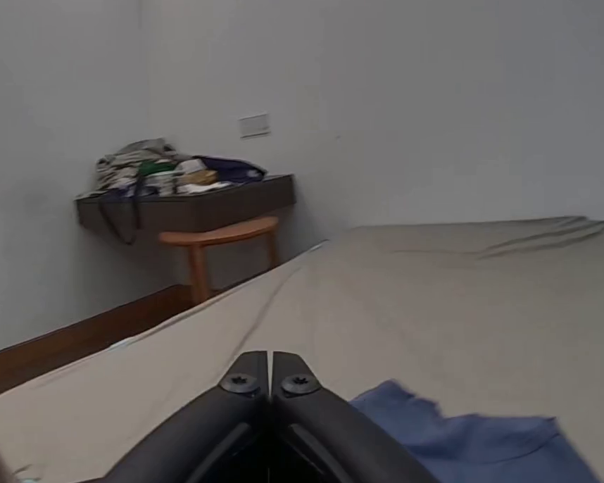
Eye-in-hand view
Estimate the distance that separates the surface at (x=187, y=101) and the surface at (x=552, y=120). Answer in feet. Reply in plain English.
Approximately 5.8 feet.

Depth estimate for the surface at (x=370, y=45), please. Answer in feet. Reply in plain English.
I'd say 4.8 feet.

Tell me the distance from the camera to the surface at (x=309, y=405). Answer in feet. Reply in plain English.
About 0.3 feet from the camera.

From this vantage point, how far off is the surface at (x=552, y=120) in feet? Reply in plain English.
Approximately 4.0 feet.

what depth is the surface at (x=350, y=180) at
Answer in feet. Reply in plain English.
Approximately 5.5 feet.

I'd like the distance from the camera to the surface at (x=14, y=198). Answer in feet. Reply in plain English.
5.1 feet.

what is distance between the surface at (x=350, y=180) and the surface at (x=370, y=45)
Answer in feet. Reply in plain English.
roughly 1.9 feet

